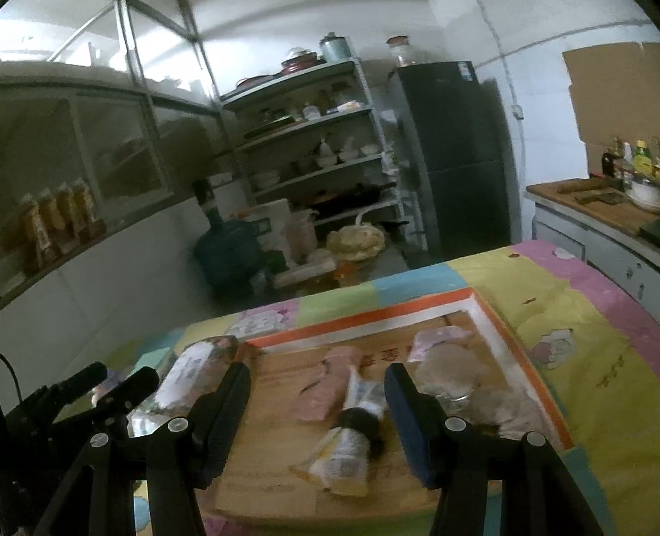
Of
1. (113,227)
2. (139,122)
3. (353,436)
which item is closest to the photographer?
(353,436)

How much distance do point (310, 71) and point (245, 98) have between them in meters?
0.495

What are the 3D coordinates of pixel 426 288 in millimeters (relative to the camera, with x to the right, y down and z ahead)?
(143, 28, 405)

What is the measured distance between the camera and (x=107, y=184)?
74.3cm

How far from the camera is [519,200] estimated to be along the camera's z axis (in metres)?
1.774

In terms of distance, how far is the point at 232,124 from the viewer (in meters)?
1.960

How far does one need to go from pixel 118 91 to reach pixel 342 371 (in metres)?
1.343

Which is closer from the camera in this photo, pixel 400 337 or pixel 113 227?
pixel 400 337

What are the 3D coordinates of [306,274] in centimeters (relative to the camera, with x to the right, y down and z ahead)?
(-8.7, 2.3, 107.5)

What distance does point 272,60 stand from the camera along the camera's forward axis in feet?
6.054

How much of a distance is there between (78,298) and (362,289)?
0.640m

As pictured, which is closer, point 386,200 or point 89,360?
point 89,360

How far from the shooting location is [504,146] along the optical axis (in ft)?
5.370

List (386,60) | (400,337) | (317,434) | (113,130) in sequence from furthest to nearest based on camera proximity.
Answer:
1. (386,60)
2. (113,130)
3. (400,337)
4. (317,434)

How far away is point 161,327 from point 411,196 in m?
1.937

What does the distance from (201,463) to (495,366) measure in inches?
10.36

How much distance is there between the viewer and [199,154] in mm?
1543

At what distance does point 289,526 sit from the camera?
0.143 m

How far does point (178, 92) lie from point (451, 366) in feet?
7.174

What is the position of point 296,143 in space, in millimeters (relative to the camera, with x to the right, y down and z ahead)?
(-249, -953, 2025)

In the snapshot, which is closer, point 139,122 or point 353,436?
point 353,436

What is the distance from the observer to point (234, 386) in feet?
0.303

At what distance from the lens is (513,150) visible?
1.620m
